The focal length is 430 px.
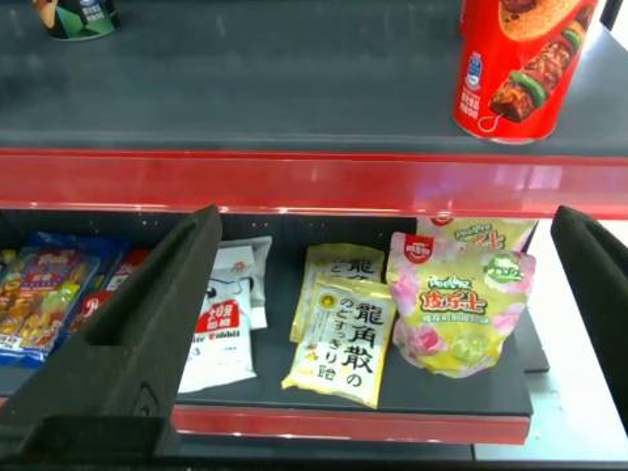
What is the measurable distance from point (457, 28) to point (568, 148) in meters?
0.205

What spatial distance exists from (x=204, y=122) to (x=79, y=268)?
1.817ft

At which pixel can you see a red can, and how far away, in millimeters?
[518,66], 223 millimeters

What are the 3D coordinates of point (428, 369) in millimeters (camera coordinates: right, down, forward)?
(166, 195, 611)

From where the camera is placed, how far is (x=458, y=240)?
0.528 metres

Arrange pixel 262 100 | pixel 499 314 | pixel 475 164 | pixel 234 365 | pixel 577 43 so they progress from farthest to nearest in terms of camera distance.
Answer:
pixel 234 365 → pixel 499 314 → pixel 262 100 → pixel 475 164 → pixel 577 43

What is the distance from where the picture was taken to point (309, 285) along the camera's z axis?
2.268 feet

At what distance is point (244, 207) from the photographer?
275mm

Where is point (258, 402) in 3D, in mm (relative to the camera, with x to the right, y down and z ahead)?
(-74, 225, 585)

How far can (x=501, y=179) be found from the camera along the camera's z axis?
0.259m

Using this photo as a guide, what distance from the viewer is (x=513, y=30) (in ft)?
0.697

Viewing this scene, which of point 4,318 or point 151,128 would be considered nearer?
point 151,128

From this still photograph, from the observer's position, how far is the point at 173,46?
1.312 feet

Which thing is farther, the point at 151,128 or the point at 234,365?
the point at 234,365

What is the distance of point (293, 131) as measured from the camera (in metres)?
0.275

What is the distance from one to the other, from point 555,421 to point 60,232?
1.188m

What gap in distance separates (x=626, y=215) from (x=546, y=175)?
64mm

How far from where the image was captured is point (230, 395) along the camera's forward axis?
0.593 meters
